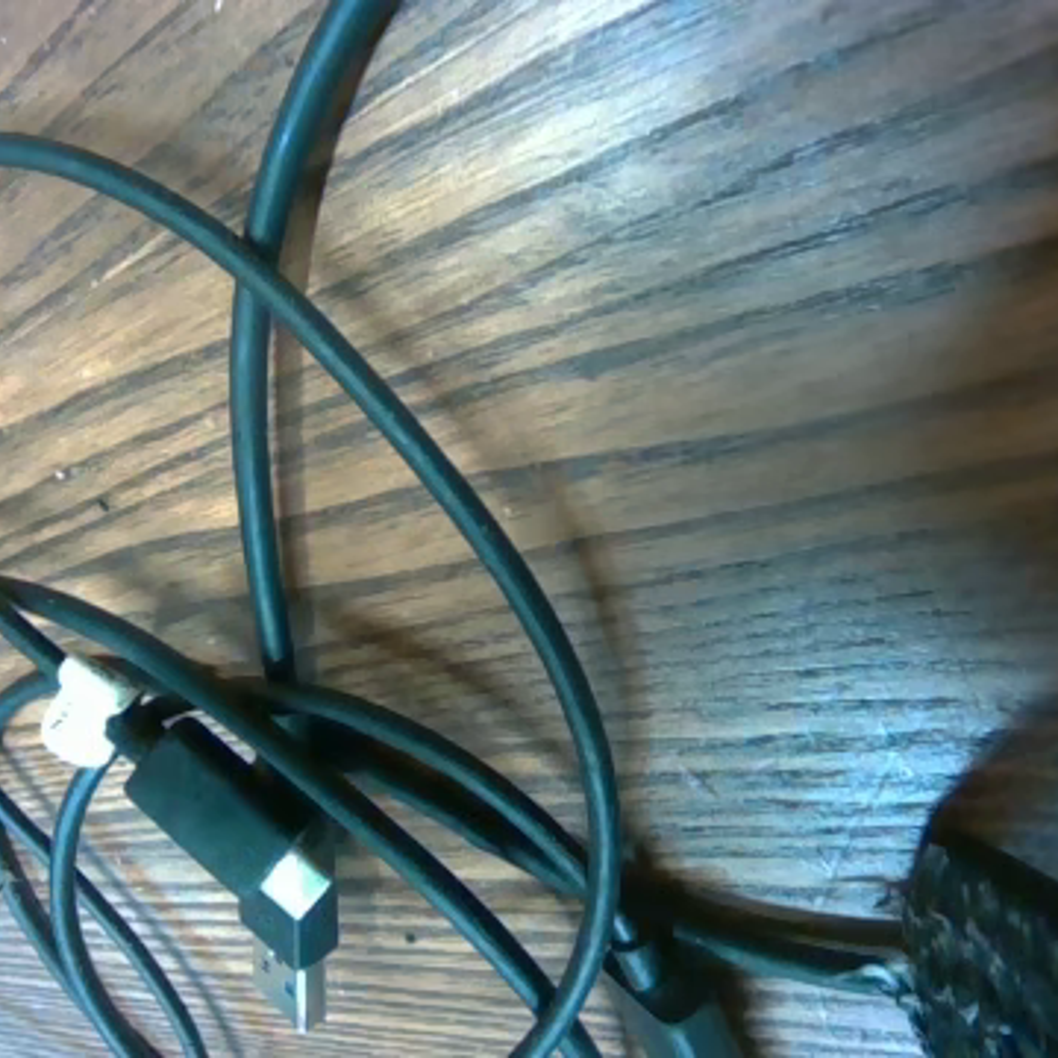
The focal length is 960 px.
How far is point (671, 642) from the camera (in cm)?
9.9
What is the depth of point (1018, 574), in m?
0.081
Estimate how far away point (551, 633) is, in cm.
9.6
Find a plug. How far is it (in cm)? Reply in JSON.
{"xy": [236, 818], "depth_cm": 11.5}
